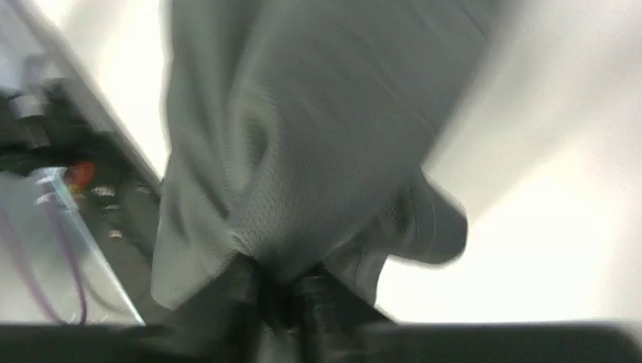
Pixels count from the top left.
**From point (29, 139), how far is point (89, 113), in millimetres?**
101

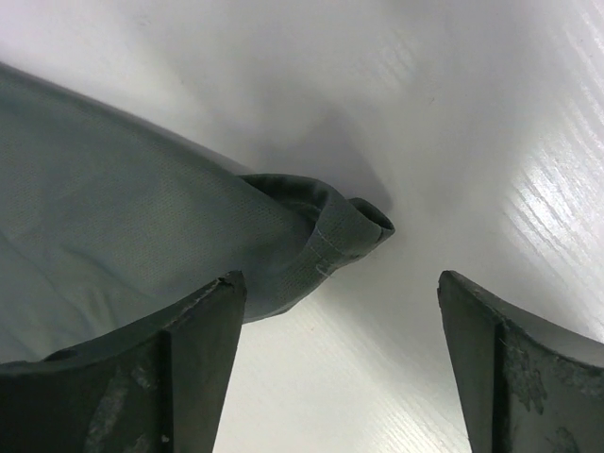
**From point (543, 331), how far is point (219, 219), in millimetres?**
136

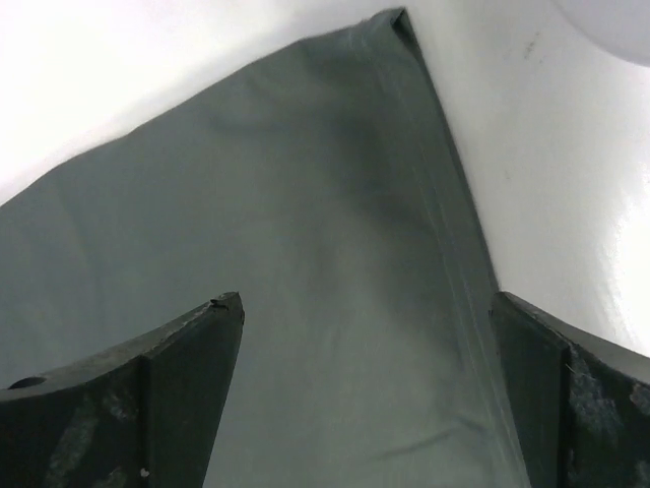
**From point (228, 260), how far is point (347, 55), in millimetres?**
138

